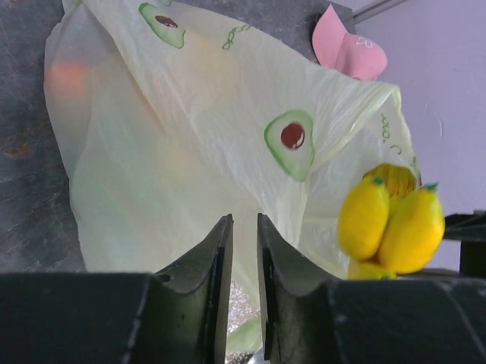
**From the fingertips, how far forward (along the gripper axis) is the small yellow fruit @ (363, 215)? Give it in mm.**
32 millimetres

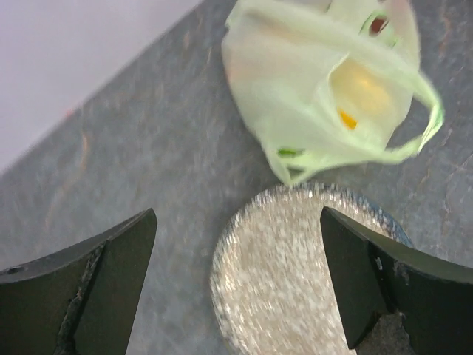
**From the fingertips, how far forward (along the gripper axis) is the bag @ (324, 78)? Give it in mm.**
170 millimetres

